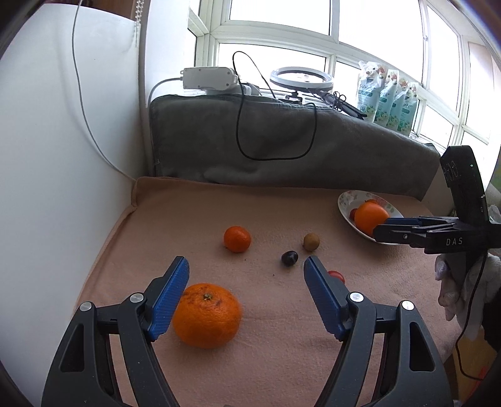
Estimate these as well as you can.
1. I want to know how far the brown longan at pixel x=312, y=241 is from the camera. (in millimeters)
Maybe 287 mm.
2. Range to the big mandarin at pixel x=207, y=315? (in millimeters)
Roughly 153 mm from the viewpoint.
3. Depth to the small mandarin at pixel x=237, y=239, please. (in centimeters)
It's roughly 27.4 cm from the lens.
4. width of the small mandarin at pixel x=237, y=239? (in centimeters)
Approximately 4.2 cm.
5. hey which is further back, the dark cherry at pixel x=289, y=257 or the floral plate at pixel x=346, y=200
Looks like the floral plate.
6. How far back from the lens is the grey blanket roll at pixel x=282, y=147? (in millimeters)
That's 369 mm.
